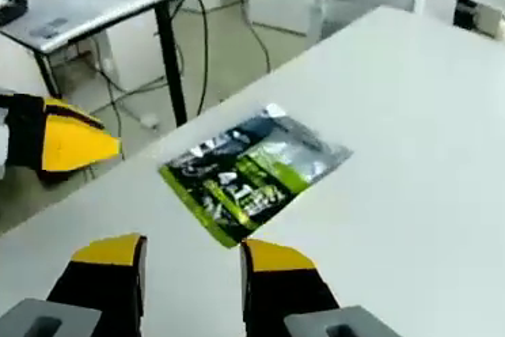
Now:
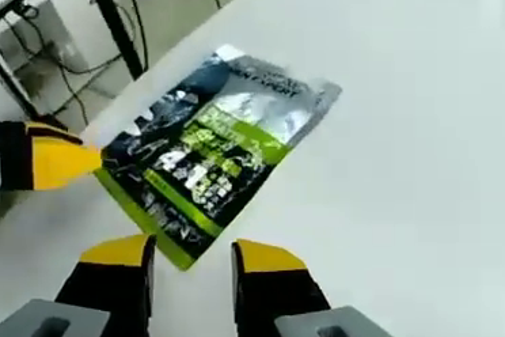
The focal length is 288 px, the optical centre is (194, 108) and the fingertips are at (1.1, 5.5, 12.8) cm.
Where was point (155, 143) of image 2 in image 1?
[211, 165]
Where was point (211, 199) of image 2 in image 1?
[252, 207]
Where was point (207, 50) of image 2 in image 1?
[258, 106]
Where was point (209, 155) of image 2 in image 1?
[254, 180]
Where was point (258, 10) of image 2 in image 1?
[301, 78]
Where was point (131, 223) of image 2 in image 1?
[189, 215]
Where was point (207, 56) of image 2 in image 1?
[258, 111]
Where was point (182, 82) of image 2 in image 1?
[239, 125]
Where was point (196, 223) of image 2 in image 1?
[239, 221]
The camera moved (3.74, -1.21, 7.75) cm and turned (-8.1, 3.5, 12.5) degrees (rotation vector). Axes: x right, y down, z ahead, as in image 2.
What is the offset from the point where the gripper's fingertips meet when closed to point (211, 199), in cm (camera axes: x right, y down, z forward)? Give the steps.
Match in image 1: (252, 207)
Lens distortion: too large to triangulate
Estimated depth ≈ 15.8 cm
Right of the camera ≈ 0.9 cm
Down from the camera ≈ 5.2 cm
From the fingertips = (right, down, depth) - fingertips = (0.9, 5.2, 15.8) - (1.1, 5.5, 12.8) = (-0.2, -0.3, 3.0) cm
Would the fingertips close on that exact spot? no
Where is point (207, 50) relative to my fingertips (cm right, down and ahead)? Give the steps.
Match in image 1: (258, 106)
Lens distortion: too large to triangulate
Estimated depth ≈ 27.5 cm
Right of the camera = (x - centre x) × depth / focal length = (207 - 194) × 27.5 / 288 = 1.2 cm
Down from the camera = (y - centre y) × depth / focal length = (50 - 108) × 27.5 / 288 = -5.5 cm
From the fingertips = (right, down, depth) - fingertips = (1.2, -5.5, 27.5) - (1.1, 5.5, 12.8) = (0.1, -11.0, 14.7) cm
Would the fingertips close on that exact spot? no
